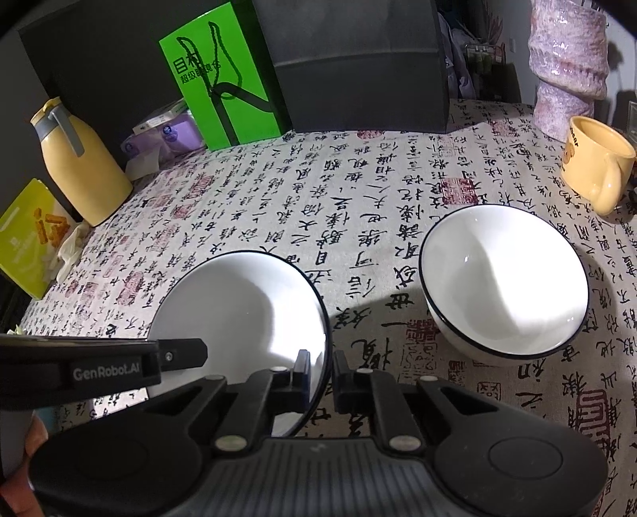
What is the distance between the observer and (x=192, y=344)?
15.3 cm

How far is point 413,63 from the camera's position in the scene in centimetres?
29.5

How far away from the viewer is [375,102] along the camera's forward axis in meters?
0.371

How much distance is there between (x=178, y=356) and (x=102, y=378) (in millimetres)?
65

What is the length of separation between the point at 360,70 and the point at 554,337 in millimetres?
402

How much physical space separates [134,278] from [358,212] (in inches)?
12.02

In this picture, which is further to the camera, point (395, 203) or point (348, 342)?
point (395, 203)

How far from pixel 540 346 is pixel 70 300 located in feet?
2.048

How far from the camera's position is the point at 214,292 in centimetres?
16.7

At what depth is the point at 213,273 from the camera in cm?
16.2

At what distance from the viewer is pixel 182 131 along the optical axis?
1.753 ft

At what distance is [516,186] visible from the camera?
0.271 m

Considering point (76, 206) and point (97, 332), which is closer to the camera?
point (97, 332)

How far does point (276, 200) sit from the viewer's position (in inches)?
14.09

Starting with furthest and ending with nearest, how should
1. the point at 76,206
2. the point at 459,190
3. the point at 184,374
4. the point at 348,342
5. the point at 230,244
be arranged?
the point at 76,206 → the point at 230,244 → the point at 459,190 → the point at 348,342 → the point at 184,374

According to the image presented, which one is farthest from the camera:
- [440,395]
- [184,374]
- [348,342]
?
[348,342]

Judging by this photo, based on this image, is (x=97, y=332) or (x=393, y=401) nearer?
(x=393, y=401)

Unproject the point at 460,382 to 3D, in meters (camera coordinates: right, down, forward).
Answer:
(0.097, 0.065, 0.180)

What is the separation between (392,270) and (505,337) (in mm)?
111

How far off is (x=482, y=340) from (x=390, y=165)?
24.9 cm

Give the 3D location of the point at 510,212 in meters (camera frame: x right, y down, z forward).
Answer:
(0.140, -0.055, 0.179)

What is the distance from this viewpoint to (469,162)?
314 millimetres

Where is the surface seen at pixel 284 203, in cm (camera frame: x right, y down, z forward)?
(-4.3, -10.2, 34.9)
